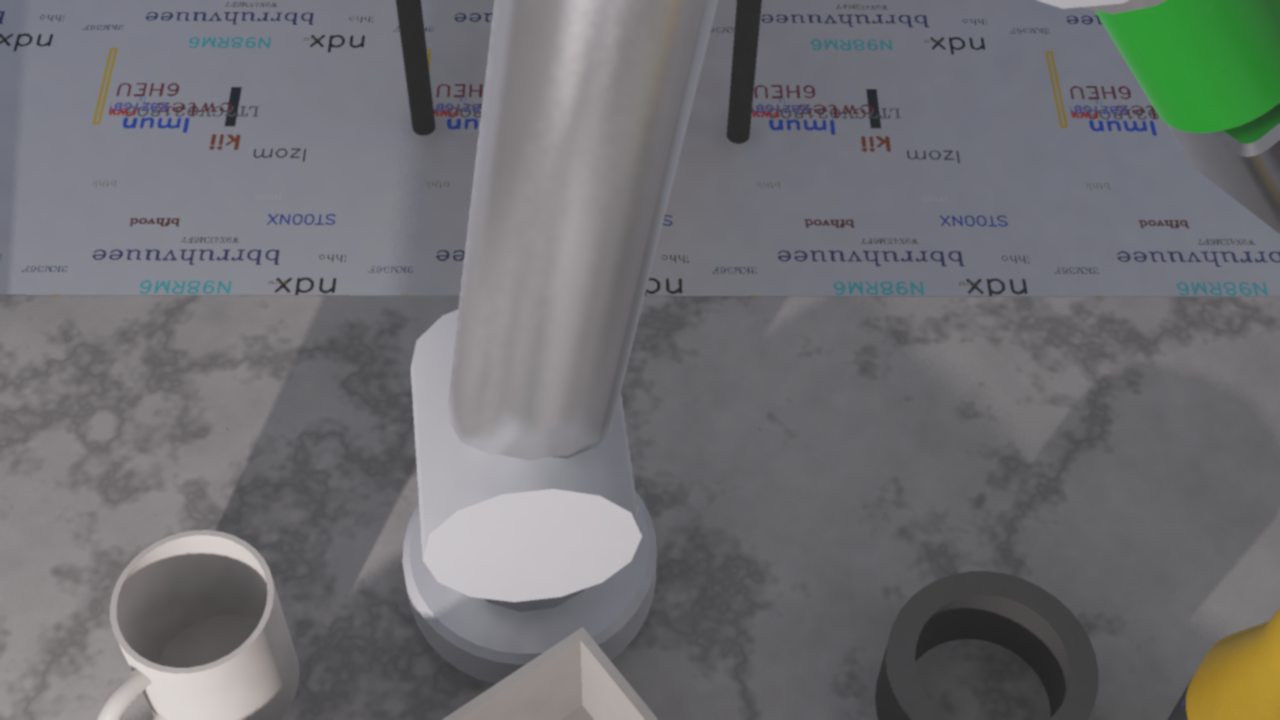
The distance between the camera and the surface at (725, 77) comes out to 220.7 centimeters.
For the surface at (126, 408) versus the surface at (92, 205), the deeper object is the surface at (92, 205).
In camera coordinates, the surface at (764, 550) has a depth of 96.6 centimeters.
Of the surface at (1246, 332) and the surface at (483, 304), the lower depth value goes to the surface at (483, 304).
